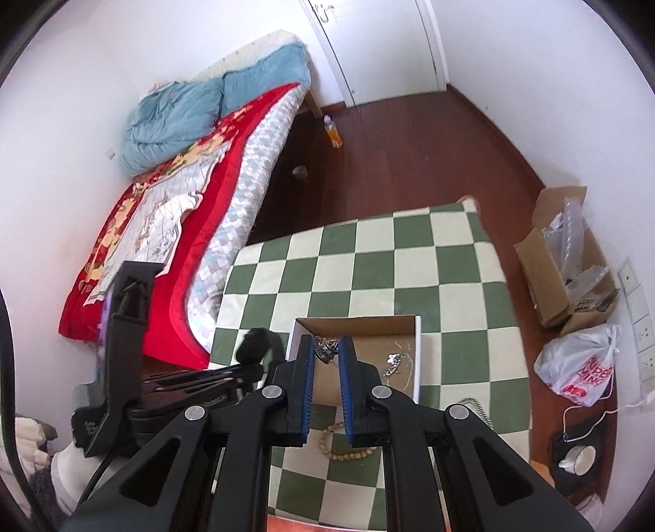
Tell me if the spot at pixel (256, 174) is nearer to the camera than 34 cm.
no
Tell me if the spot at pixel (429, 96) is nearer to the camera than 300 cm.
yes
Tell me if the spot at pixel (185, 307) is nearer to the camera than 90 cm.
yes
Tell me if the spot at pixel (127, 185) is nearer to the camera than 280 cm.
yes
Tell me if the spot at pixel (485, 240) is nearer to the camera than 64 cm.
yes
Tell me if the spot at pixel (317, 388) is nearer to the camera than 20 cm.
no
